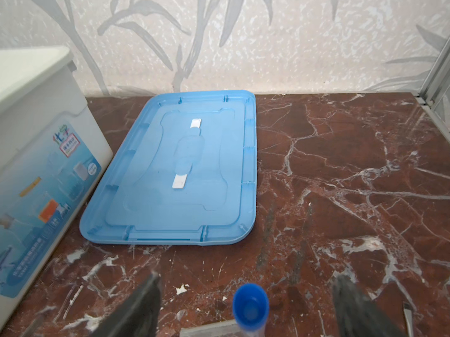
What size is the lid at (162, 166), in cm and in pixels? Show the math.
Real span ≈ 24.8 cm
Edge pixels: (109, 166), (256, 168)
Span in pixels = √((256 − 109)² + (168 − 166)²) = 147 px
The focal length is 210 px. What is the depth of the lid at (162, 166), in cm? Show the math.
Depth = focal length × real span ÷ span in pixels = 210 × 24.8 ÷ 147 = 35.4 cm
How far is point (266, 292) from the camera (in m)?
0.237
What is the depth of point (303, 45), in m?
0.459
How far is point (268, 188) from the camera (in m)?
0.326
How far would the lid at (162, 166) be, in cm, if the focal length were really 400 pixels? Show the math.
Depth = focal length × real span ÷ span in pixels = 400 × 24.8 ÷ 147 = 67.5 cm
